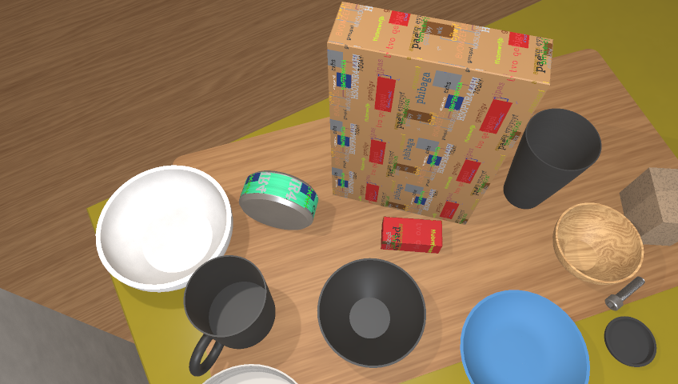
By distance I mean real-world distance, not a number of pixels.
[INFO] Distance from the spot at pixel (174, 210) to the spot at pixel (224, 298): 13 cm
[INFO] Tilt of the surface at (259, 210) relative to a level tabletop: 90°
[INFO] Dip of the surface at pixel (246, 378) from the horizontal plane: 0°
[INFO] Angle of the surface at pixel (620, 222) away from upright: 12°
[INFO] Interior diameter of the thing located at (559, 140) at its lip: 7 cm
